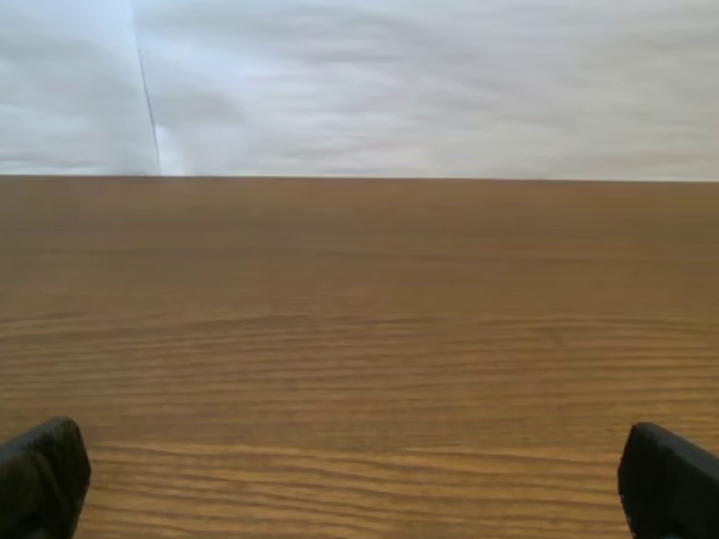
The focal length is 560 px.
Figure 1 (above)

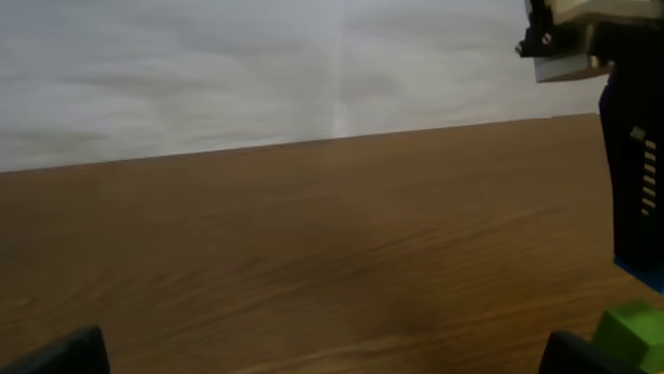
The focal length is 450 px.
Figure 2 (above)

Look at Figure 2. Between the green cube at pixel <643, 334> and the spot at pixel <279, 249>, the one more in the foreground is the green cube at pixel <643, 334>.
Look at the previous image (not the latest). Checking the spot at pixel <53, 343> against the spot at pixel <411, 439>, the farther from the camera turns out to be the spot at pixel <53, 343>.
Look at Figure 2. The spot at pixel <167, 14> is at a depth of 53.8 centimetres.
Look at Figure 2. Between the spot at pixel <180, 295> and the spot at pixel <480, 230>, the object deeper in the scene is the spot at pixel <480, 230>.
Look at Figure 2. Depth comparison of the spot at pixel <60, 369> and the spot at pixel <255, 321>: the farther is the spot at pixel <255, 321>.
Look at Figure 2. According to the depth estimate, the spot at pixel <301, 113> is 65.7 centimetres from the camera.
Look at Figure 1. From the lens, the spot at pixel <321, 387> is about 35.4 centimetres away.
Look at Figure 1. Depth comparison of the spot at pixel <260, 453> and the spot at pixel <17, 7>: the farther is the spot at pixel <17, 7>.
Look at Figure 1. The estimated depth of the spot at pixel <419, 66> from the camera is 57.1 centimetres.
